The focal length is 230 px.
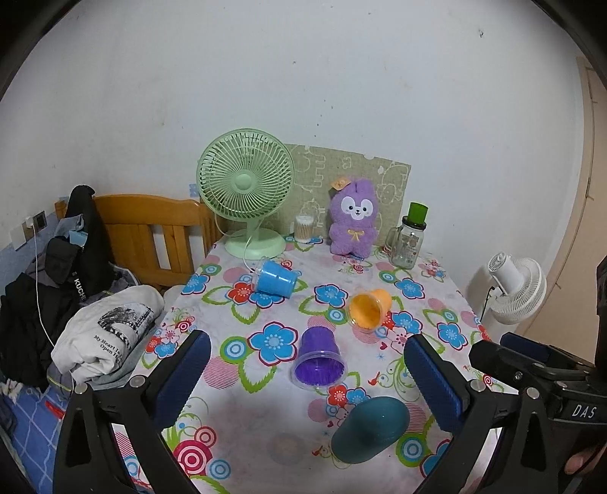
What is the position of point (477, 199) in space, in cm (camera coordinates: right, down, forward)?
(62.7, -23.9, 66.2)

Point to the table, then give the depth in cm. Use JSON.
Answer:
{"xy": [447, 288], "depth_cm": 57.0}

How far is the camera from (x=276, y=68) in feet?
1.580

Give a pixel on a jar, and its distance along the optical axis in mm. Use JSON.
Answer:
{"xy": [408, 239], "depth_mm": 597}

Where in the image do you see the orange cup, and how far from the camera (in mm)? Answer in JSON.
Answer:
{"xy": [368, 308], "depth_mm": 441}

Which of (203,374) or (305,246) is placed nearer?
(203,374)

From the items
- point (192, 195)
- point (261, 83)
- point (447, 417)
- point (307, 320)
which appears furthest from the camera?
point (192, 195)

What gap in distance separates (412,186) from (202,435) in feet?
2.627

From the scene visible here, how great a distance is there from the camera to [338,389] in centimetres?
31.1

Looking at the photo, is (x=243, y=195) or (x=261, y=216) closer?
(x=243, y=195)

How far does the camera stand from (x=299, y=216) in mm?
697

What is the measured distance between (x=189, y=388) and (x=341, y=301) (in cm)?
43.0

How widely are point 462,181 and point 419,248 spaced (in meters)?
0.327

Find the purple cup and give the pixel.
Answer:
(318,363)

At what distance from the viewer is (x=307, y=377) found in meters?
0.318

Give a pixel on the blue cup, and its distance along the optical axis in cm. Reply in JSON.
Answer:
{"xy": [275, 278], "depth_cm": 45.6}

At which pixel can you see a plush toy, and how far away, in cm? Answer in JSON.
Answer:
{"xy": [353, 218], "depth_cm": 62.2}

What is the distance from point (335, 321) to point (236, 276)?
249mm

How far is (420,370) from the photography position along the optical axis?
89 millimetres

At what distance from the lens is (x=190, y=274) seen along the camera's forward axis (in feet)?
2.638

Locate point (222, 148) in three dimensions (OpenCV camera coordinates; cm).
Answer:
(-17.2, -24.2, 42.0)

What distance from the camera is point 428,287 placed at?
0.570 metres

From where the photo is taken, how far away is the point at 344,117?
0.562 meters
